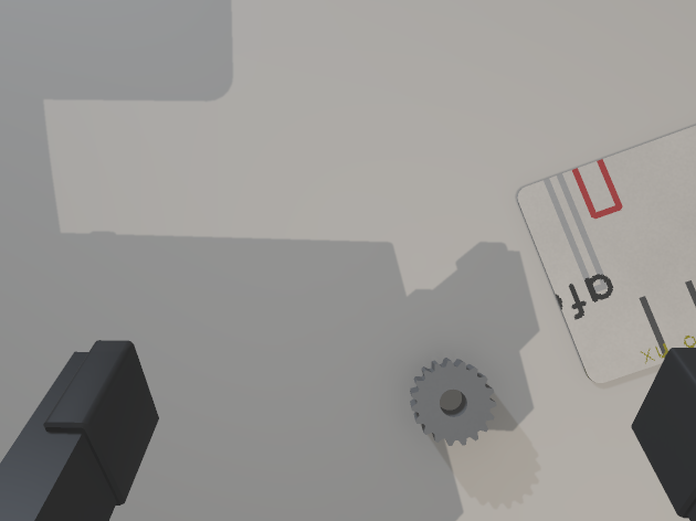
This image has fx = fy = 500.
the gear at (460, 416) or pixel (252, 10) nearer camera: gear at (460, 416)
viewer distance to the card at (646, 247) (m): 0.130
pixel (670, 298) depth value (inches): 5.0
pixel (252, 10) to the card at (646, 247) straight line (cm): 12.6
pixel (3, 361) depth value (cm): 14.2
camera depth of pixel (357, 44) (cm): 14.3
